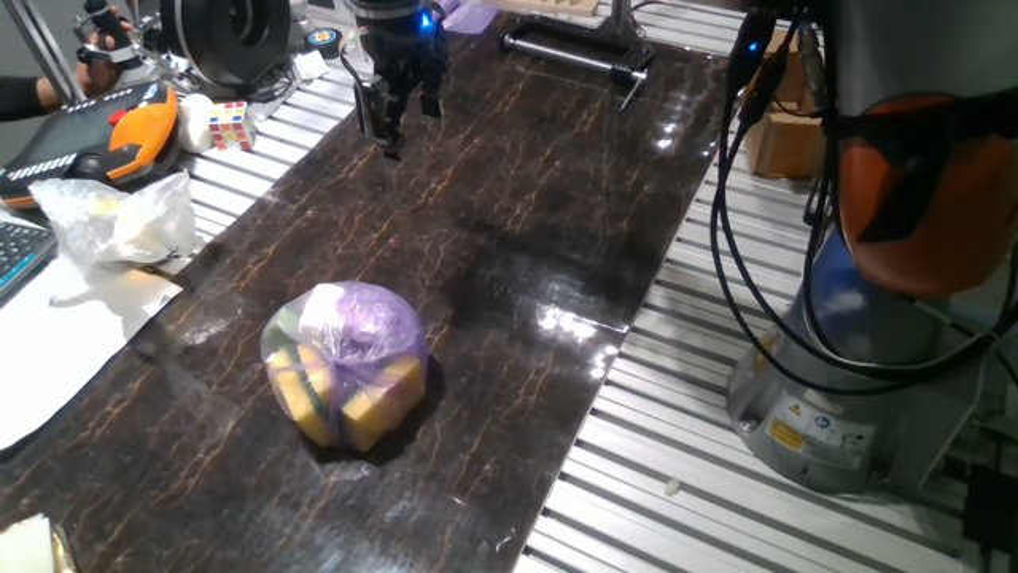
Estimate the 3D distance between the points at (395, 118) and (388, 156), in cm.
4.6
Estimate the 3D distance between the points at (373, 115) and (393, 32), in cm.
8.4
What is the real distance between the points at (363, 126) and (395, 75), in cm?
6.1
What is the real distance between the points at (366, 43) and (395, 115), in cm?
7.7
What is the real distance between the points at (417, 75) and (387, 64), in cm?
5.9
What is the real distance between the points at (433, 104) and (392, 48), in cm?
13.8
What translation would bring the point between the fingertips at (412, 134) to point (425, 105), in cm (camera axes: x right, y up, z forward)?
1.2, 3.8, 2.1
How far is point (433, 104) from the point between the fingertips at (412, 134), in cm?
4.6
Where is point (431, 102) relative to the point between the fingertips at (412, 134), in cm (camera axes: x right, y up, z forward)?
2.0, 3.9, 1.3
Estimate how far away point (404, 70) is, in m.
0.752
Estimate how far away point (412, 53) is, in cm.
72.3
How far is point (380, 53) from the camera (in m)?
0.720
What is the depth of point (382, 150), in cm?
79.2
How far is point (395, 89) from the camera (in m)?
0.754
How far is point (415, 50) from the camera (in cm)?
72.3
